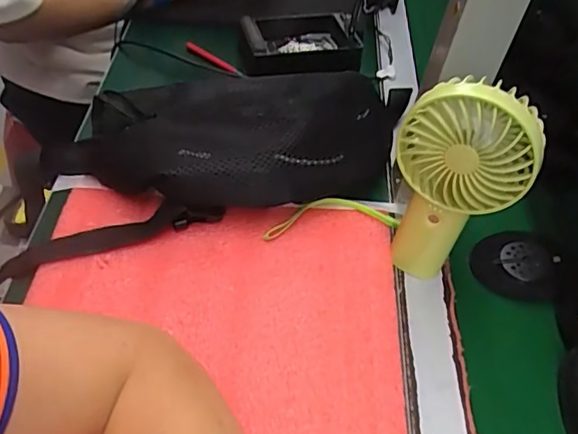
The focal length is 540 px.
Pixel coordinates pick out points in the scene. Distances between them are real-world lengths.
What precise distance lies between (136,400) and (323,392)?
135 mm

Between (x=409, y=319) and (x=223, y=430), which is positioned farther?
(x=409, y=319)

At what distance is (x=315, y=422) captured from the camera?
13.53 inches

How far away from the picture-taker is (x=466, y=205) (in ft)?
1.218

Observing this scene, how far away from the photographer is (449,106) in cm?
33.8

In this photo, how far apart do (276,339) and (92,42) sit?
0.643m

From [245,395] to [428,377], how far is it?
5.24 inches

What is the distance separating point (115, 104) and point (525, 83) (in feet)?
1.313

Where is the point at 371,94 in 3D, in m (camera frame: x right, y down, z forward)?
(0.075, -0.110, 0.503)

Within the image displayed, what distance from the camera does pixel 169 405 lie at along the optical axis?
27.6 centimetres

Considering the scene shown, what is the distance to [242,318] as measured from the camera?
394 millimetres

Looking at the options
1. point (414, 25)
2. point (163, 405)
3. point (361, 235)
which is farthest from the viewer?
point (414, 25)

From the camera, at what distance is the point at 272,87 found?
494 mm

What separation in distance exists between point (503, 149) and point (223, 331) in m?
0.221

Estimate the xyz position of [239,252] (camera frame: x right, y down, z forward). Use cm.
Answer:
(-3.9, 2.9, 43.4)

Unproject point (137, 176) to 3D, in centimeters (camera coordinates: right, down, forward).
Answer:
(-12.1, -3.2, 43.6)

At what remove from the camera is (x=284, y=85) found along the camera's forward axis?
0.495m

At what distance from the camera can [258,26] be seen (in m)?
0.669

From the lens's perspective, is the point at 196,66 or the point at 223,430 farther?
the point at 196,66

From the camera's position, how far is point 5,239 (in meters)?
0.643

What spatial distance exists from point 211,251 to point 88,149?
156 mm

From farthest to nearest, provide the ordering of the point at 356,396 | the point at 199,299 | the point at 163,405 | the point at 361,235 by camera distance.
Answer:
the point at 361,235 > the point at 199,299 > the point at 356,396 > the point at 163,405

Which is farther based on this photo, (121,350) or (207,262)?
(207,262)
